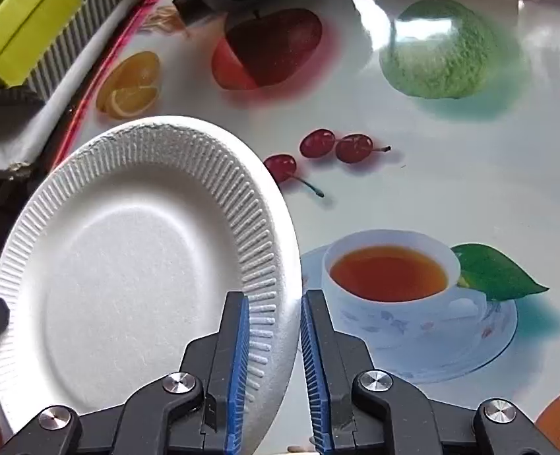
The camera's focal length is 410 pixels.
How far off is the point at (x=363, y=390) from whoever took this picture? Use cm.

7.9 centimeters

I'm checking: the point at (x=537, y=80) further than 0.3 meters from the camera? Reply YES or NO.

NO

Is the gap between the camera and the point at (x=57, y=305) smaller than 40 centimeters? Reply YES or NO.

YES

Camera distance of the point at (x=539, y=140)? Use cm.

16.8 centimeters

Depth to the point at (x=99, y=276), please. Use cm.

16.7 centimeters

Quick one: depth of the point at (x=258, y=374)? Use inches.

4.7 inches

